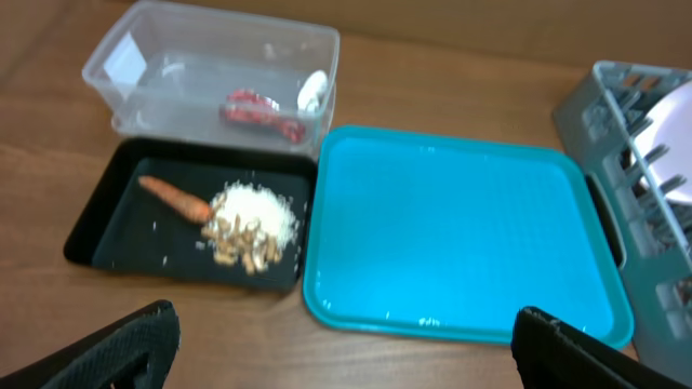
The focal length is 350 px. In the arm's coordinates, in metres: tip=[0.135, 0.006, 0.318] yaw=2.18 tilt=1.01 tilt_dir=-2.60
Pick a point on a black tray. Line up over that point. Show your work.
Black tray: pixel (116, 243)
Where the gripper would land: (309, 387)
Gap right in the image ≈ -0.247 m
Gap up in the image ≈ 0.151 m
Image right, in the arm's axes = (cos(yaw), sin(yaw)) = (cos(2.18), sin(2.18)) = (-0.572, 0.820)
Image up, in the arm's axes = (-sin(yaw), cos(yaw)) = (-0.820, -0.572)
Move = gap right · image right + gap up · image up = -0.247 · (-0.572, 0.820) + 0.151 · (-0.820, -0.572) = (0.017, -0.289) m
Target = tip + move = (0.135, 0.006) + (0.017, -0.289) = (0.152, -0.283) m
Length of the move = √(0.017² + (-0.289)²) = 0.289 m
Lined up before moving (within 0.02 m)? 0.289 ≥ 0.02, so no
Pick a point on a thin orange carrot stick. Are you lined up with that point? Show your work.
Thin orange carrot stick: pixel (188, 204)
Where the gripper would land: (309, 387)
Gap right in the image ≈ -0.165 m
Gap up in the image ≈ 0.198 m
Image right, in the arm's axes = (cos(yaw), sin(yaw)) = (cos(2.18), sin(2.18)) = (-0.572, 0.820)
Image up, in the arm's axes = (-sin(yaw), cos(yaw)) = (-0.820, -0.572)
Move = gap right · image right + gap up · image up = -0.165 · (-0.572, 0.820) + 0.198 · (-0.820, -0.572) = (-0.068, -0.249) m
Target = tip + move = (0.135, 0.006) + (-0.068, -0.249) = (0.067, -0.243) m
Length of the move = √((-0.068)² + (-0.249)²) = 0.258 m
Lined up (within 0.02 m)? 0.258 ≥ 0.02, so no
